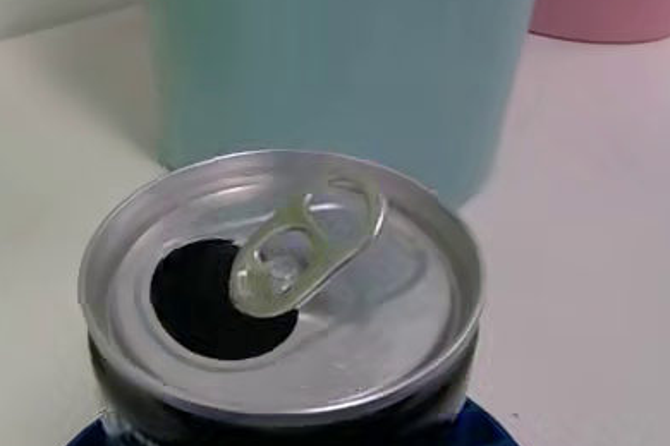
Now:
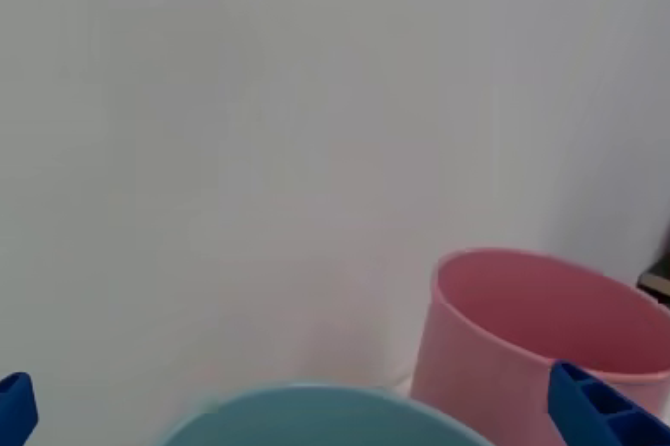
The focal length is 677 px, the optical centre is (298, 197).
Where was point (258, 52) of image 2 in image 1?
out of view
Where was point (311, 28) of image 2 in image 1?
out of view
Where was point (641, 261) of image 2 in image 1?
out of view
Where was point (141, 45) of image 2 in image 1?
out of view
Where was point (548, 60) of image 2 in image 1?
out of view
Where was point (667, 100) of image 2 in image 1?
out of view
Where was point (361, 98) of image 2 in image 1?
out of view
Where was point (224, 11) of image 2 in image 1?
out of view
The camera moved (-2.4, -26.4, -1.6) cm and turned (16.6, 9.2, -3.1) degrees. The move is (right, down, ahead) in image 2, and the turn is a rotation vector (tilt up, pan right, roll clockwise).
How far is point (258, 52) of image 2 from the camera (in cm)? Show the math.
Same point in image 1: out of view, so can't triangulate
Depth by eye ≈ 41.1 cm
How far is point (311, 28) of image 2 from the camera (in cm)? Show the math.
Same point in image 1: out of view, so can't triangulate
Depth by eye ≈ 43.6 cm
